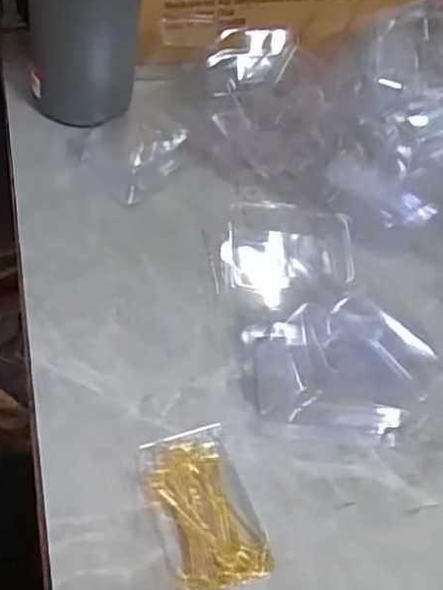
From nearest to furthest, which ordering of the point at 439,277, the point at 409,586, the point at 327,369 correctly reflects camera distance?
the point at 409,586
the point at 327,369
the point at 439,277

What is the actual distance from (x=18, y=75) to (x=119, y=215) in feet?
0.617

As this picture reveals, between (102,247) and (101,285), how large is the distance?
3.4 cm

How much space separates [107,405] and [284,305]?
0.132 meters

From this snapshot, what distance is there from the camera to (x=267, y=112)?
551mm

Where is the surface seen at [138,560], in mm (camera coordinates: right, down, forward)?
(-43, 129, 329)

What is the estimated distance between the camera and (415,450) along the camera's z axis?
0.398 metres

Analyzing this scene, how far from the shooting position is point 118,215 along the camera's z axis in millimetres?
466

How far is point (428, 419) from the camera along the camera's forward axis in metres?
0.410

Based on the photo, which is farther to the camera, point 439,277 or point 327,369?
point 439,277

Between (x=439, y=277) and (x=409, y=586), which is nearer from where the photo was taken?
(x=409, y=586)

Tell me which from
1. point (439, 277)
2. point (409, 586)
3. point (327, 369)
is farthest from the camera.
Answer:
point (439, 277)

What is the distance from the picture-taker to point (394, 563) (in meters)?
0.354

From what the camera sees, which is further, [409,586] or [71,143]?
[71,143]

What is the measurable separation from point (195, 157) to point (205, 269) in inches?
4.43

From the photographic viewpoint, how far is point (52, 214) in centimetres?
46.4

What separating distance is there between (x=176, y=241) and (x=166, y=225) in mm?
15

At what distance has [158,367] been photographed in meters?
0.398

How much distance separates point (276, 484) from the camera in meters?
0.369

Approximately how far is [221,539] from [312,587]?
0.049 meters

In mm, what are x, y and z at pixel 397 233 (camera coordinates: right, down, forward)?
(122, -46, 486)

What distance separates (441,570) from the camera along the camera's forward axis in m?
0.357

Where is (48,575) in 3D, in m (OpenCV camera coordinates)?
(-0.085, 0.134, 0.318)
